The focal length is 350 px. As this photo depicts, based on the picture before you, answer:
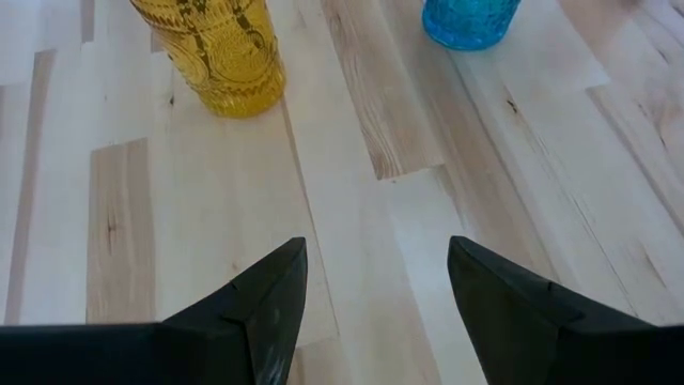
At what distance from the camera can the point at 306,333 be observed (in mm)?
183

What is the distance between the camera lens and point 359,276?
192mm

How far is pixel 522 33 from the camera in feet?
0.826

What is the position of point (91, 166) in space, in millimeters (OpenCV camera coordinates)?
(-168, -19, 224)

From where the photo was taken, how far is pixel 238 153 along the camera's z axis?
0.224 meters

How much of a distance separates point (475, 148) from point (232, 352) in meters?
0.200

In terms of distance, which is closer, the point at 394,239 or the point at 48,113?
the point at 394,239

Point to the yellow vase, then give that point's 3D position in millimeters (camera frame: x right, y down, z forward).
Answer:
(219,54), at (-71, -79, 190)

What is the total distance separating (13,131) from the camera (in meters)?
0.237

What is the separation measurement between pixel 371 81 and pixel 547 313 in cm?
20.7

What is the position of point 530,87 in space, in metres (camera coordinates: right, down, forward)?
(0.125, -0.074, 0.234)

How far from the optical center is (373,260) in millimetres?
195

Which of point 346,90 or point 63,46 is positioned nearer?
point 346,90

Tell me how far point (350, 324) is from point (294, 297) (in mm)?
106

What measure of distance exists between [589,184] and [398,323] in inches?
5.61

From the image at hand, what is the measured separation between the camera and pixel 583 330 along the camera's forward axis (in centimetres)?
5.4

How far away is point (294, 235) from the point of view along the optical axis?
20.2 cm

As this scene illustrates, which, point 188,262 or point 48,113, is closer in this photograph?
point 188,262
